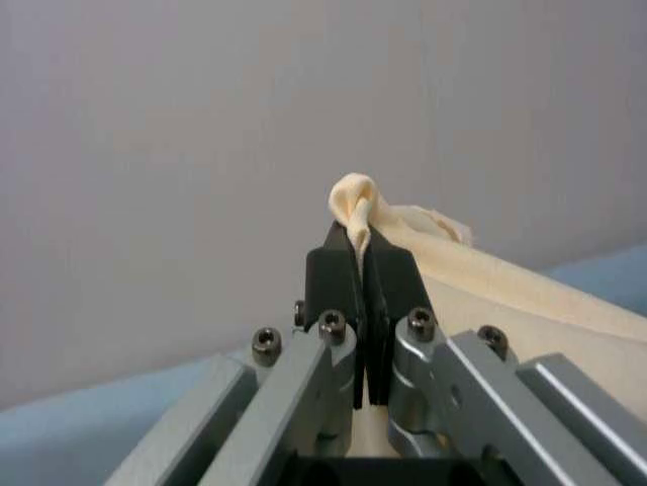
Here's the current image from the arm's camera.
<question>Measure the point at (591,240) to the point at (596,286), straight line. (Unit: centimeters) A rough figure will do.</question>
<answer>14 cm</answer>
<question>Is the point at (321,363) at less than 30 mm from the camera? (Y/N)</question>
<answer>N</answer>
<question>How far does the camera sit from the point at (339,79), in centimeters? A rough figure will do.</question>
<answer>63 cm</answer>
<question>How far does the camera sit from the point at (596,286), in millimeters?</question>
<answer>565 mm</answer>
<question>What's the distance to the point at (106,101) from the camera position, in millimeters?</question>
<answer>671 mm</answer>
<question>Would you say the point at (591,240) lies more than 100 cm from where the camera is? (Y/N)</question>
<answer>N</answer>
